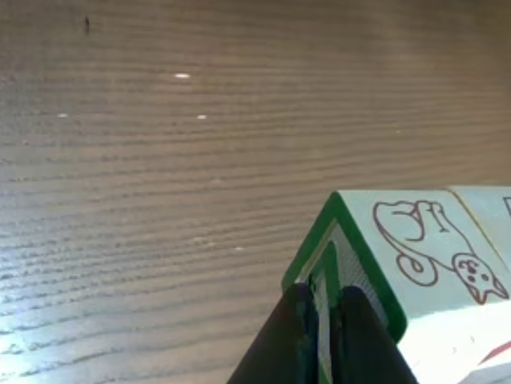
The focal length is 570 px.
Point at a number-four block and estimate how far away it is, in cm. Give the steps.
Position in the image: (499, 271)
Edge pixels: (475, 188), (482, 367)
Size in the image = sqrt((482 - 475)^2 + (367 - 188)^2) = 179 px
Actual size: about 3.4 cm
Depth = focal length * actual size / size in the image = 570 * 3.4 / 179 = 10.8 cm
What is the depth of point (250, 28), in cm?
22.8
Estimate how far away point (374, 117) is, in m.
0.273
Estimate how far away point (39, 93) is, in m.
0.183
